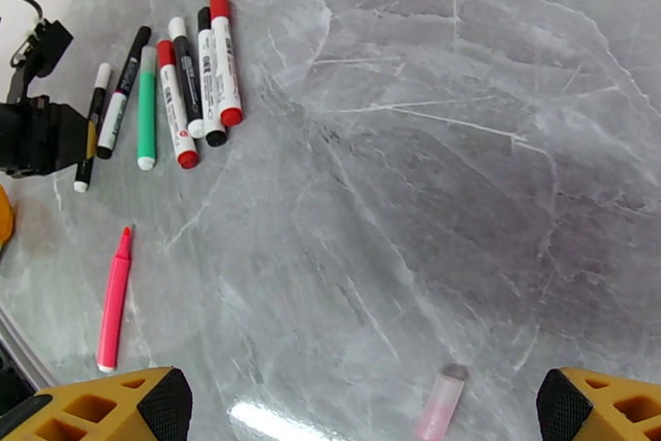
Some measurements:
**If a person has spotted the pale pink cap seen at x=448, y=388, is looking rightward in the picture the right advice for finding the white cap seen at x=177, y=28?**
no

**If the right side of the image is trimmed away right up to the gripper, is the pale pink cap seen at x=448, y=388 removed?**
yes

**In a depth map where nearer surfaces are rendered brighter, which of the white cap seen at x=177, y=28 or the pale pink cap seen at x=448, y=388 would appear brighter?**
the pale pink cap

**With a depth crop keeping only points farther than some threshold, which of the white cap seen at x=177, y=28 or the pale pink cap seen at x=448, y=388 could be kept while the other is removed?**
the white cap

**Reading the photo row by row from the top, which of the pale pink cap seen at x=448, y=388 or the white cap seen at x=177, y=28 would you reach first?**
the white cap

